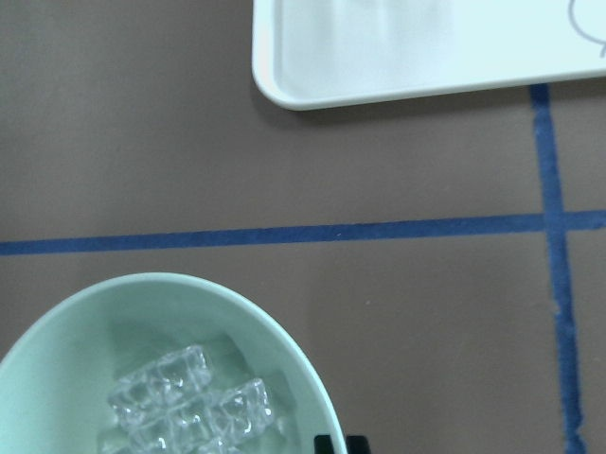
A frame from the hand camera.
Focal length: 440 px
* **the surface at [402, 274] observed depth:** 26.1 cm
* **distant one of the surface at [357, 429], the surface at [306, 72]:** the surface at [306, 72]
* **farther target (the surface at [148, 23], the surface at [276, 301]):** the surface at [148, 23]
